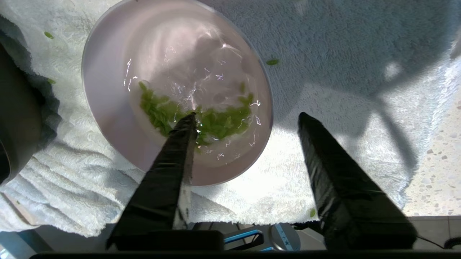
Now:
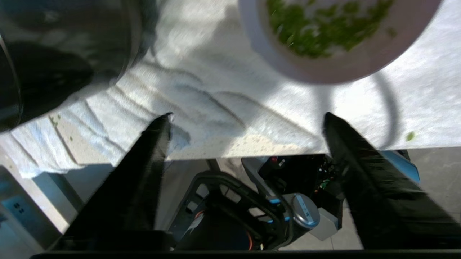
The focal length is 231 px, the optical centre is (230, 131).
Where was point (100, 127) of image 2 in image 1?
[38, 194]
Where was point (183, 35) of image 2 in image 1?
[83, 120]
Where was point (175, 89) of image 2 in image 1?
[90, 168]
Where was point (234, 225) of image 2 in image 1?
out of view
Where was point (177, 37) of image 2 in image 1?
[78, 122]
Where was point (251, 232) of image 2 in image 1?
out of view
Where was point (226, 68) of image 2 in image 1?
hidden
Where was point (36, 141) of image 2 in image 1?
out of view
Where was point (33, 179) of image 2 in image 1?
out of view
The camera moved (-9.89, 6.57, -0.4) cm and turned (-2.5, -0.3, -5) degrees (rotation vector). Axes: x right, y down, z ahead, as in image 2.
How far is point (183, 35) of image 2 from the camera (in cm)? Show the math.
In image 1: (83, 120)
Lens distortion: small
Corrected for the turn = (83, 120) rotated by (2.5, 0.3, 5) degrees = (86, 97)
Shift in x = 86 − 183 = -97 px
Pixels from centre = 86 − 230 = -144 px
Depth = (focal length × move right − pixels from centre × move ahead) / shift = (231 × (-9.89) − (-144) × (-0.4)) / (-97) = (-2284.59 − 57.6) / (-97) = -2342.19 / (-97) = 24.1 cm
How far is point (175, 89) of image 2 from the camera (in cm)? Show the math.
In image 1: (90, 168)
Lens distortion: small
Corrected for the turn = (90, 168) rotated by (2.5, 0.3, 5) degrees = (90, 145)
Shift in x = 90 − 175 = -85 px
Pixels from centre = 90 − 230 = -140 px
Depth = (focal length × move right − pixels from centre × move ahead) / shift = (231 × (-9.89) − (-140) × (-0.4)) / (-85) = (-2284.59 − 56) / (-85) = -2340.59 / (-85) = 27.5 cm
